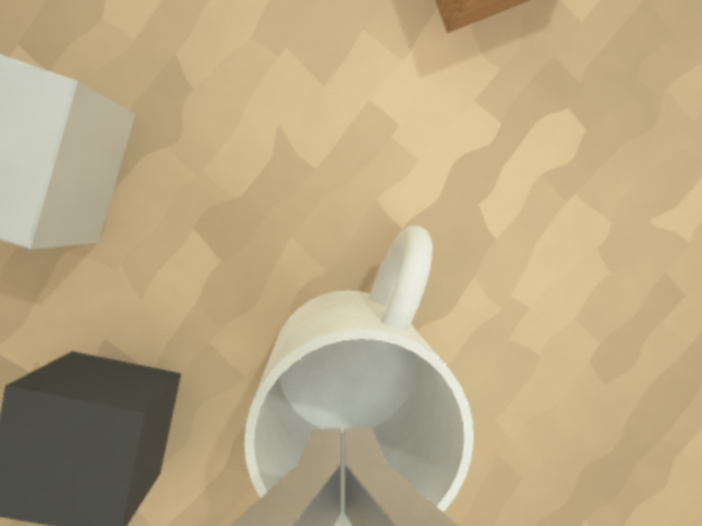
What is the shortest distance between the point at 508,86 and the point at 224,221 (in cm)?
15.1

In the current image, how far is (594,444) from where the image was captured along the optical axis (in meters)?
0.27

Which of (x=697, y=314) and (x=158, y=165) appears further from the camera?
(x=697, y=314)

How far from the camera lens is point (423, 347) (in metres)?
0.16

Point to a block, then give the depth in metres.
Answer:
[23, 148], 0.185 metres

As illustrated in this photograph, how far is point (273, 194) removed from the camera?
0.25 meters

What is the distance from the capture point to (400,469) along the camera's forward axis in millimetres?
206

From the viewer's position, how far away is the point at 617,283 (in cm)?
26.1

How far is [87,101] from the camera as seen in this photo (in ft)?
0.64

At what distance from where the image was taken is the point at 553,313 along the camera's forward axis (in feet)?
0.85

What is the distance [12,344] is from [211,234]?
109mm

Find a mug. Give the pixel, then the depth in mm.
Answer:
(364, 385), 254 mm

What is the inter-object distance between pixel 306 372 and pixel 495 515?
12.7cm

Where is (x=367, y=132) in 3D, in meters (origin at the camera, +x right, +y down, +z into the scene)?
(0.008, -0.063, 0.248)

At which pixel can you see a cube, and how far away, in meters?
[81, 442], 0.200 meters

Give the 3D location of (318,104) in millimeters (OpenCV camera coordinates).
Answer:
(-16, -75, 246)

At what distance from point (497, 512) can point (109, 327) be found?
21.9 centimetres

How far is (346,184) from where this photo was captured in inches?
9.84
